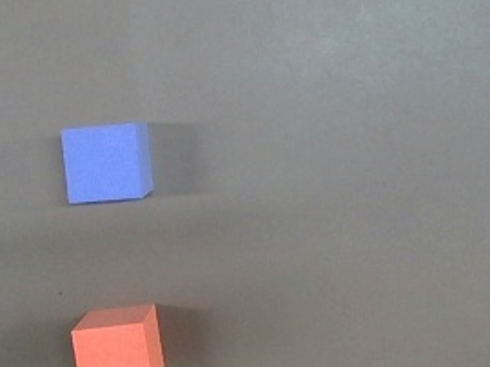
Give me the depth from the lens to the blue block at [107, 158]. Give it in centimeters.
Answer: 55.6
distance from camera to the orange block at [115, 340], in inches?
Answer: 23.1
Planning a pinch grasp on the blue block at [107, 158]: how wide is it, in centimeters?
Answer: 6.6
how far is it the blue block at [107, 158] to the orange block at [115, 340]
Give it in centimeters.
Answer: 15.3
